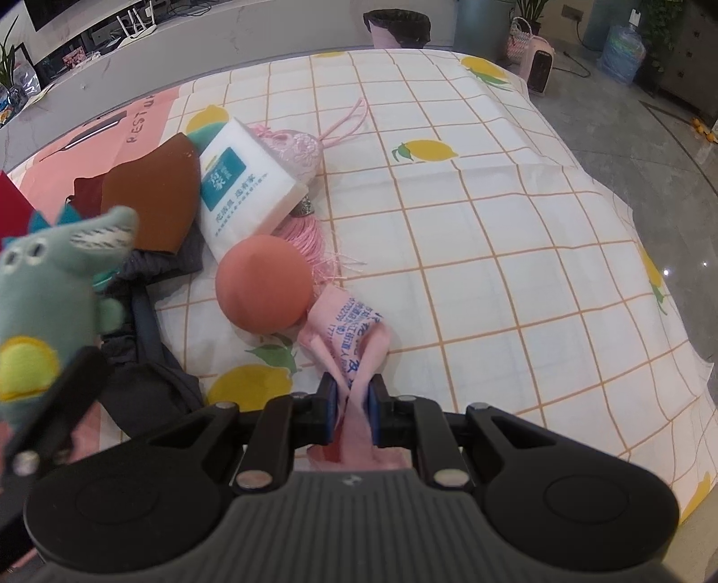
Is it the case that pixel column 331, row 18 is closer to the camera than pixel column 401, row 213?
A) Yes
B) No
B

I'd like to know how much farther pixel column 533, row 42 is than pixel column 243, row 115 from where the camera is.
A) 30.7 cm
B) 57.5 cm
B

Between pixel column 544, row 290 and pixel column 351, row 149, which is further from where the shot was taken?
A) pixel column 351, row 149
B) pixel column 544, row 290
A

how far away is pixel column 244, row 336 from the camera in this shot
A) 80.8 cm
B) 170.2 cm
C) 38.4 cm
D) 18.2 cm
D

Pixel column 544, row 290 to pixel column 331, row 18, how far?
A) 148.8 cm
B) 325.2 cm
C) 710.7 cm
A

